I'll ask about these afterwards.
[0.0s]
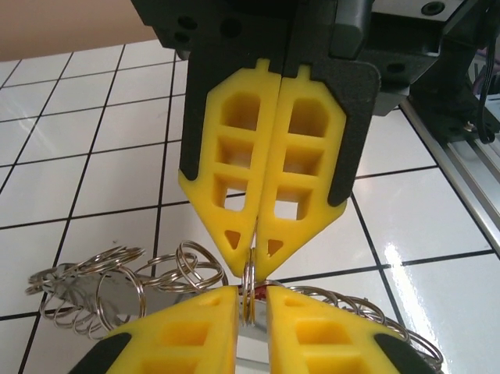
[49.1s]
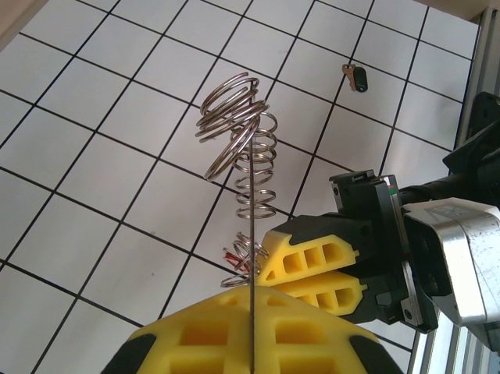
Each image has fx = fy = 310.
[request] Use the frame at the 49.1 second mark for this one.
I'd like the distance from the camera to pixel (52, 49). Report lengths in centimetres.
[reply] Roughly 47.7 cm from the viewpoint.
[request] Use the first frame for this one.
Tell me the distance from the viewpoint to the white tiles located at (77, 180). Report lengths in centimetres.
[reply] Looks like 36.8 cm.
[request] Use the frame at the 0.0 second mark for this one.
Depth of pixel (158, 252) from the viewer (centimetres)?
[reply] Maybe 29.6 cm.
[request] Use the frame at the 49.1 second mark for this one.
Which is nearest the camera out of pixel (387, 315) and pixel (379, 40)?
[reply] Pixel (387, 315) is closer.
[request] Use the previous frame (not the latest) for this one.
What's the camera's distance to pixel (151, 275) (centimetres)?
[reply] 28.1 cm, roughly.
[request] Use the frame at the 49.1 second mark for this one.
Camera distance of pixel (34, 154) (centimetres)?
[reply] About 42.0 cm from the camera.
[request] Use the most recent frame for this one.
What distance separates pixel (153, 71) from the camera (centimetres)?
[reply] Roughly 47.9 cm from the viewpoint.
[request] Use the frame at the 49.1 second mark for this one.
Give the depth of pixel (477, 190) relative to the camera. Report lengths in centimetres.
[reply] I'd say 19.2 cm.
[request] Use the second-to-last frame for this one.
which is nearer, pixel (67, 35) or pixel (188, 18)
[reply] Pixel (188, 18) sits closer.
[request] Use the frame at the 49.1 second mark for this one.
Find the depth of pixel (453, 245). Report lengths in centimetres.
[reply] About 11.8 cm.
